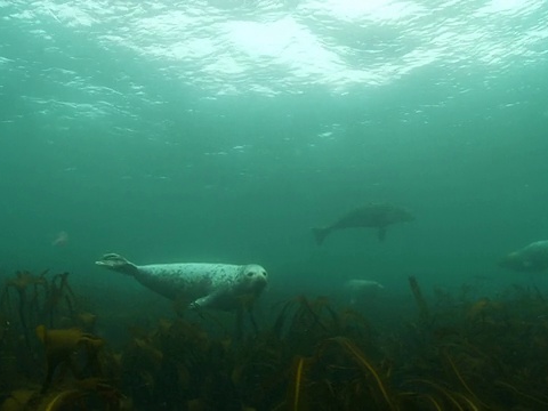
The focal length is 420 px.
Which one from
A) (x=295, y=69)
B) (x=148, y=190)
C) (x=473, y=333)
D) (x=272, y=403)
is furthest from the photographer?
(x=148, y=190)

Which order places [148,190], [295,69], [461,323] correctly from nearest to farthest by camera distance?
[461,323] → [295,69] → [148,190]

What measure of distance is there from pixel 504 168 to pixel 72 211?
226 feet

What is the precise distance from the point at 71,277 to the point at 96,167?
25.2 m

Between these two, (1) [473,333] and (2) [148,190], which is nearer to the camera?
(1) [473,333]

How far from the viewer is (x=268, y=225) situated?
74.2 meters

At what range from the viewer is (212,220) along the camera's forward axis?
73.3 m

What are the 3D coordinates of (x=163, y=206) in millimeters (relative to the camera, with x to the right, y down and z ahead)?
(-16244, 78, 61370)

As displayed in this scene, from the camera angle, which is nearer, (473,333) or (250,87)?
(473,333)

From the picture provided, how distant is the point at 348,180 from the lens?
45515 mm

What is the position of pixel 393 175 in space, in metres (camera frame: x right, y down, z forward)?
(12.39, -3.16, 44.60)

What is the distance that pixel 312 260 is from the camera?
7948 cm

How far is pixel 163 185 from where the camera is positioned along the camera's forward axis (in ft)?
159

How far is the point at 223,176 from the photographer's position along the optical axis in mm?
43363

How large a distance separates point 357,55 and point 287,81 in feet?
13.9

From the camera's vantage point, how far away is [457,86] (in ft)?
79.1

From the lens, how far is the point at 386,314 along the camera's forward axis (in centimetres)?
1054

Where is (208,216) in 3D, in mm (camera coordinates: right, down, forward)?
(-10783, 1767, 68571)

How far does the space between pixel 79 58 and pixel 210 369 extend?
19.9 metres

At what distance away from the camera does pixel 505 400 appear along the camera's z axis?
3217mm

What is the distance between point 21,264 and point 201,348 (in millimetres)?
28282

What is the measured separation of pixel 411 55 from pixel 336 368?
1948 cm

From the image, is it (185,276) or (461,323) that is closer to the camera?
(461,323)
